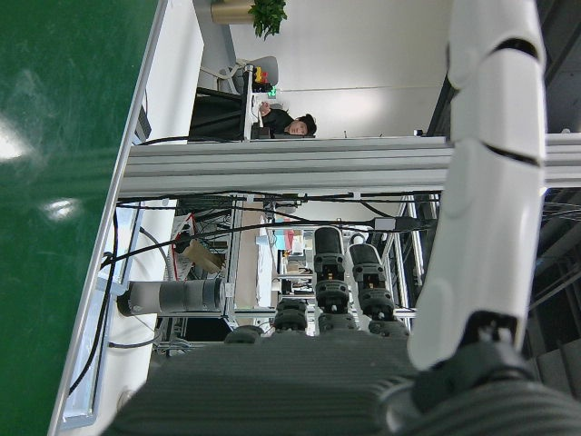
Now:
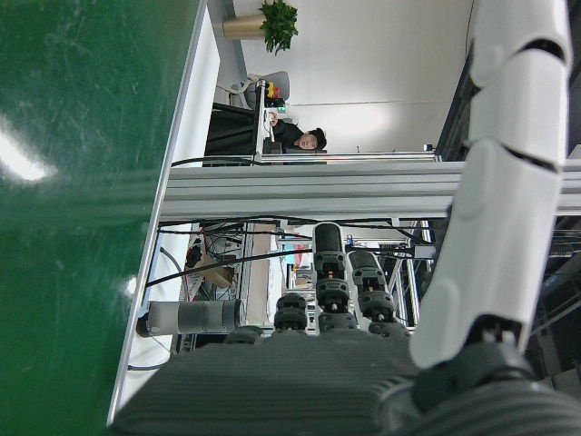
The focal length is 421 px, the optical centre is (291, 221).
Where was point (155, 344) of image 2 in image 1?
[139, 324]
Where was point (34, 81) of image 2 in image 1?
out of view
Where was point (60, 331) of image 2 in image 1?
[11, 280]
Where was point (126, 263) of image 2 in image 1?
[82, 227]
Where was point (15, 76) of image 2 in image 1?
out of view
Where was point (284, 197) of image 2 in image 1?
[250, 172]
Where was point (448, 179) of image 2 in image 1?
[406, 154]
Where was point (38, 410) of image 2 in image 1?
out of view
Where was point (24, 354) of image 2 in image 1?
out of view
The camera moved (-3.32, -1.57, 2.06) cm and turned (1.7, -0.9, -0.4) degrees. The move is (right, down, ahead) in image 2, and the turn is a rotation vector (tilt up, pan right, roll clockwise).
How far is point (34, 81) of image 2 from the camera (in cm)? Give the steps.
Same point in image 1: out of view, so can't triangulate
Depth by eye ~ 18.3 cm
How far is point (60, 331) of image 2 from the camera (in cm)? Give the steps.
Same point in image 1: (11, 280)
Lens distortion: small
Without the rotation = (11, 280) rotated by (-1.7, 0.9, 0.4) degrees = (19, 290)
Shift in x = 19 - 60 = -41 px
Pixels from centre = 19 - 291 = -272 px
Depth = (focal length * move right - pixels from centre * move ahead) / shift = (421 * (-3.32) - (-272) * 2.06) / (-41) = (-1397.72 - (-560.32)) / (-41) = -837.4 / (-41) = 20.4 cm
